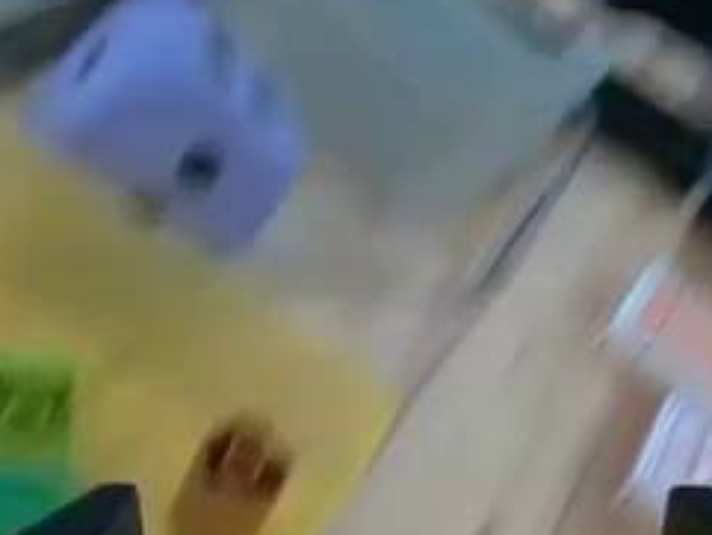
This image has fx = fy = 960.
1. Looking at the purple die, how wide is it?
approximately 9.4 centimetres
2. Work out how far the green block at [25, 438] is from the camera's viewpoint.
approximately 31.5 centimetres
